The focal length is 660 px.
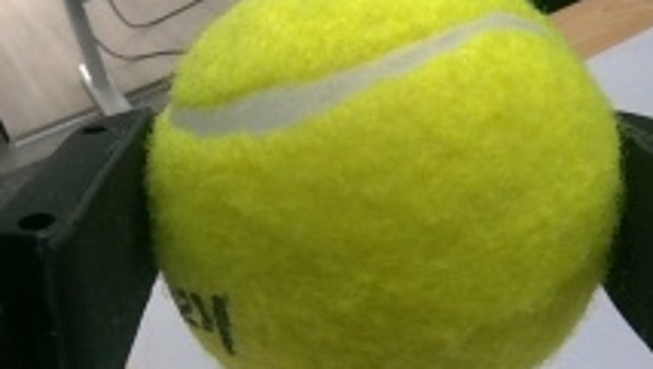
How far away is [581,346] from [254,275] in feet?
0.958

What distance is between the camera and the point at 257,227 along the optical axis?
3.36 inches

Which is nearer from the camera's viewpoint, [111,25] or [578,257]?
[578,257]

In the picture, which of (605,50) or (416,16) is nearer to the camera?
(416,16)

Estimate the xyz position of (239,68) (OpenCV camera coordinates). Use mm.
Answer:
(-11, -15, 88)

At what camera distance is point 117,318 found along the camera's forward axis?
90mm

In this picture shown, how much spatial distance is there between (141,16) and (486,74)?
2.368 meters

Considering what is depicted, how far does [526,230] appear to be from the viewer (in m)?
0.084

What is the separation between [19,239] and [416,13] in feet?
0.180

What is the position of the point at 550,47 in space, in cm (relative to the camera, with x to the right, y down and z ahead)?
(3.1, -1.9, 9.1)

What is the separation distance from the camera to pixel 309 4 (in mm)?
88

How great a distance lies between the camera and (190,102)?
9.3 centimetres

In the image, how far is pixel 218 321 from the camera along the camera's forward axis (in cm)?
9.6

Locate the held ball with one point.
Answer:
(386, 181)

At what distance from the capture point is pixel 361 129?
8.0 cm

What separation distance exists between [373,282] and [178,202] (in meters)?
0.031

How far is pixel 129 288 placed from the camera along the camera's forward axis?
0.094 metres
